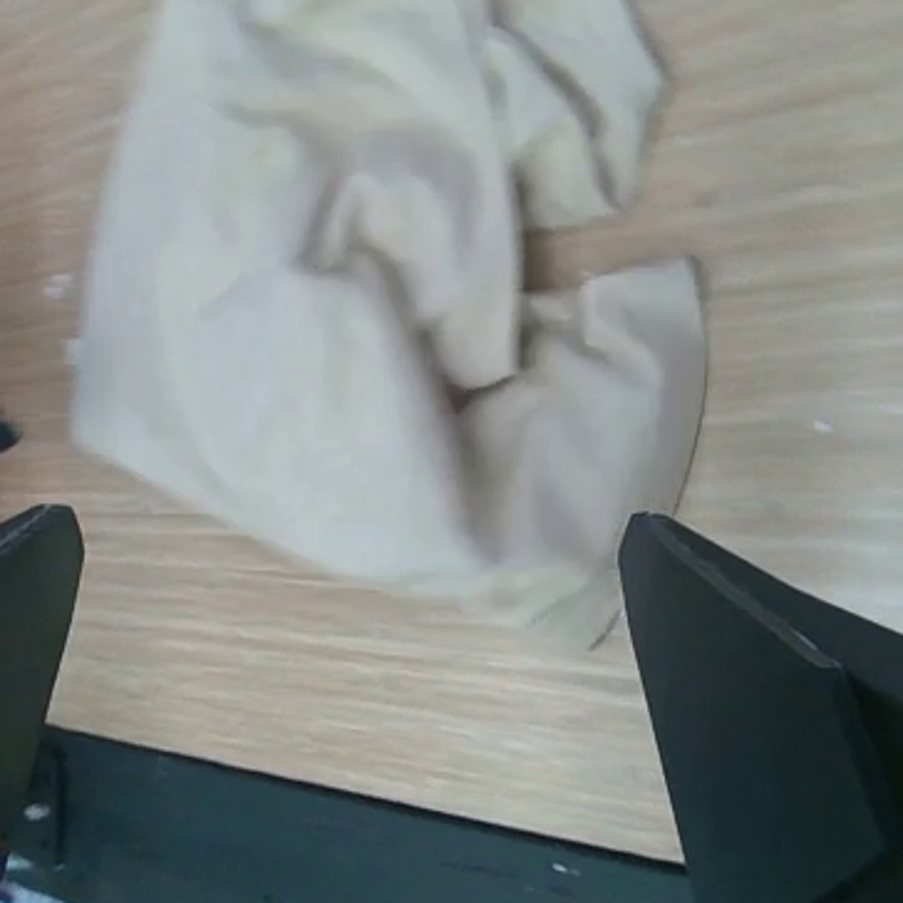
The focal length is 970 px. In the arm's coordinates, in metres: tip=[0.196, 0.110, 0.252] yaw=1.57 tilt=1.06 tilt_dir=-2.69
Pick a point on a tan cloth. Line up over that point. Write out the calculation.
Tan cloth: pixel (398, 73)
Spot straight below the gripper: (775, 481)
Gap right in the image ~ -0.155 m
Gap up in the image ~ 0.176 m
Image right, in the arm's axes = (cos(yaw), sin(yaw)) = (cos(1.57), sin(1.57)) = (0.001, 1.000)
Image up, in the arm's axes = (-sin(yaw), cos(yaw)) = (-1.000, 0.001)
Move = gap right * image right + gap up * image up = -0.155 * (0.001, 1.000) + 0.176 * (-1.000, 0.001) = (-0.176, -0.155) m
New position = tip + move = (0.196, 0.110) + (-0.176, -0.155) = (0.020, -0.045) m
Distance to move = sqrt((-0.176)**2 + (-0.155)**2) = 0.235 m
Lined up before the move (within 0.02 m)? 0.235 >= 0.02, so no
